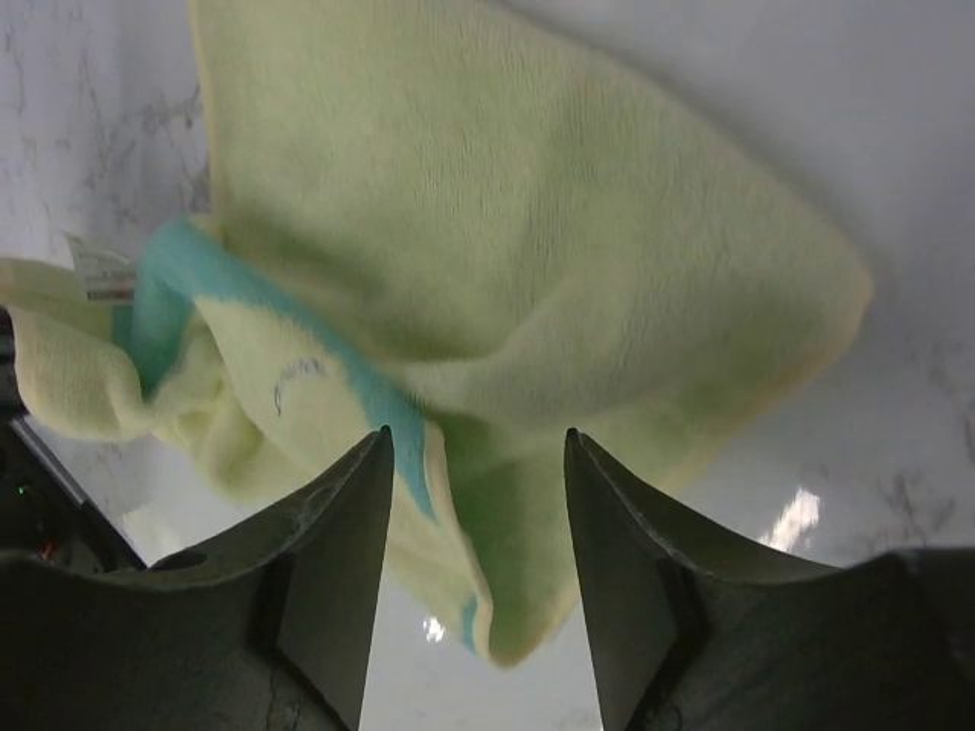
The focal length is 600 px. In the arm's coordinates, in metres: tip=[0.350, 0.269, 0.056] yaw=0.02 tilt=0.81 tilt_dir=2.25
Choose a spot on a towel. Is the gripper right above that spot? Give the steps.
Towel: pixel (476, 242)
Spot straight below the gripper: (536, 413)
Offset right in the picture ≈ -0.027 m
Offset up in the picture ≈ 0.049 m
Picture right, in the arm's axes = (cos(yaw), sin(yaw)) = (cos(0.02), sin(0.02)) = (1.000, 0.020)
Picture up, in the arm's axes = (-sin(yaw), cos(yaw)) = (-0.020, 1.000)
Move = offset right × picture right + offset up × picture up = -0.027 × (1.000, 0.020) + 0.049 × (-0.020, 1.000) = (-0.028, 0.048) m
New position = tip + move = (0.350, 0.269) + (-0.028, 0.048) = (0.322, 0.317) m
Length of the move = √((-0.028)² + 0.048²) = 0.056 m
Lined up (within 0.02 m)? 0.056 ≥ 0.02, so no
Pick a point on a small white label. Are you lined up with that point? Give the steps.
Small white label: pixel (107, 273)
Spot straight below the gripper: (536, 413)
Offset right in the picture ≈ -0.200 m
Offset up in the picture ≈ 0.034 m
Picture right, in the arm's axes = (cos(yaw), sin(yaw)) = (cos(0.02), sin(0.02)) = (1.000, 0.020)
Picture up, in the arm's axes = (-sin(yaw), cos(yaw)) = (-0.020, 1.000)
Move = offset right × picture right + offset up × picture up = -0.200 × (1.000, 0.020) + 0.034 × (-0.020, 1.000) = (-0.201, 0.030) m
New position = tip + move = (0.350, 0.269) + (-0.201, 0.030) = (0.149, 0.299) m
Length of the move = √((-0.201)² + 0.030²) = 0.203 m
Lined up (within 0.02 m)? 0.203 ≥ 0.02, so no
